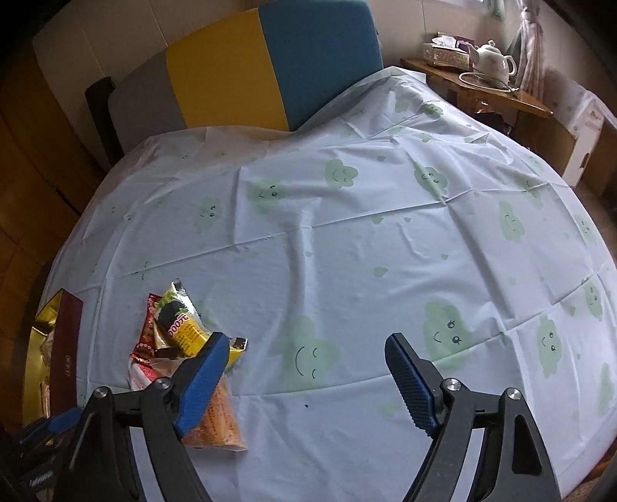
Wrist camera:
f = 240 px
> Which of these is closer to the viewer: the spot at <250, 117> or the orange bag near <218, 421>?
The orange bag near <218, 421>
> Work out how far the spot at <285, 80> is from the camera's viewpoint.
~60.8 centimetres
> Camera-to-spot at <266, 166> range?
~34.5 centimetres
